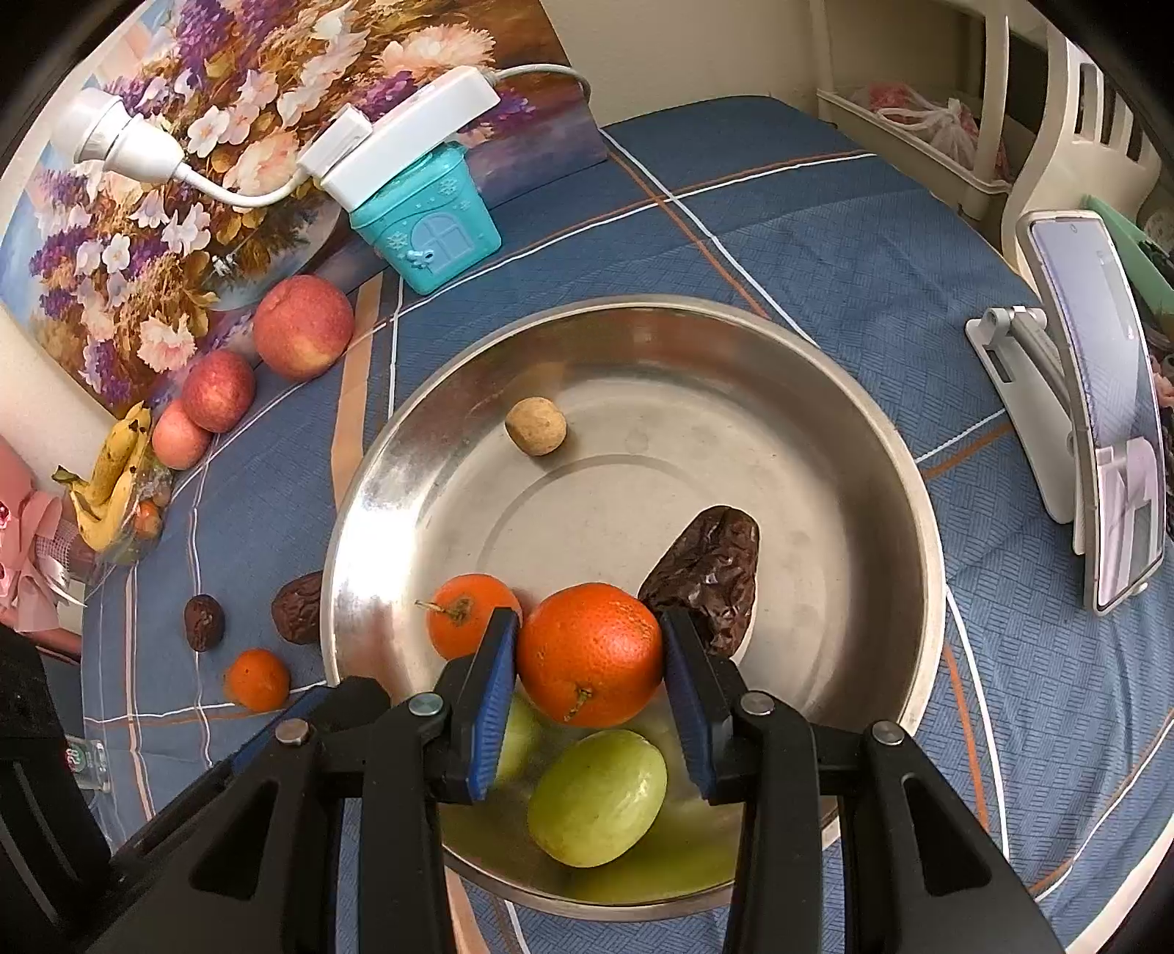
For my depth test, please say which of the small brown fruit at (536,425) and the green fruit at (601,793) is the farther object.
small brown fruit
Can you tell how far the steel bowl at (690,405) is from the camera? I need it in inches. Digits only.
7
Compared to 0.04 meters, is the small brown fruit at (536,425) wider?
Nope
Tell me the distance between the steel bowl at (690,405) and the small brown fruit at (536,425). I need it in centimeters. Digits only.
6
